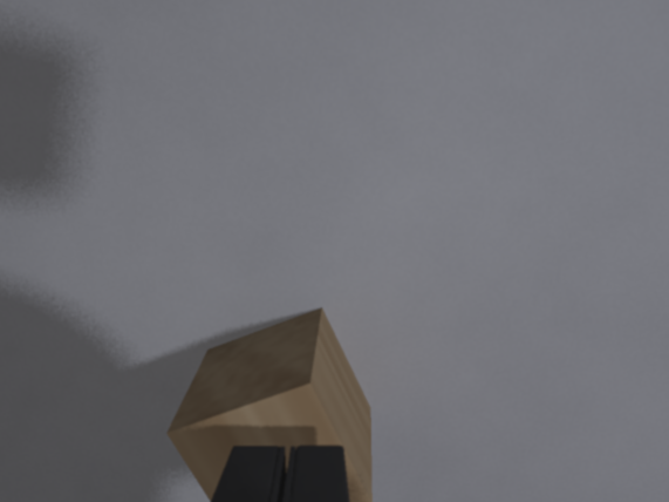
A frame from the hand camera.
<question>For this image, determine the depth of the cube near (277, 402). Give it in centimeters. Reply in plain English.</question>
<answer>Relative to the camera, the cube near (277, 402) sits at a depth of 9.6 cm.</answer>
<question>From the camera, how far is the point at (472, 96)? Give it in centimeters. Reply in plain English.</question>
<answer>Looking through the camera, the point at (472, 96) is about 10.3 cm away.</answer>
<question>How far off is the point at (663, 45) from whoever took this picture? Give it in centimeters. Reply in plain English.</question>
<answer>Measured from the camera, the point at (663, 45) is 9.8 cm away.</answer>
<question>How far from the camera would you say the point at (157, 424) is? Give it in centimeters. Reply in plain English.</question>
<answer>The point at (157, 424) appears at a camera distance of 13.4 cm.</answer>
<question>From the camera, how far is the point at (461, 32)? Give it in centimeters. Reply in plain English.</question>
<answer>The distance from the camera to the point at (461, 32) is 9.9 cm.</answer>
<question>How far apart, point to point, are the cube near (277, 402) and the point at (229, 13)? Give it in centimeters. Reply in plain English.</question>
<answer>In the real scene, the cube near (277, 402) and the point at (229, 13) are separated by 6.9 cm, point to point.</answer>
<question>Kindly provide the distance between the point at (628, 173) and the point at (461, 32). Give it in centimeters. Reply in plain English.</question>
<answer>The direct distance between the point at (628, 173) and the point at (461, 32) works out to 4.2 cm.</answer>
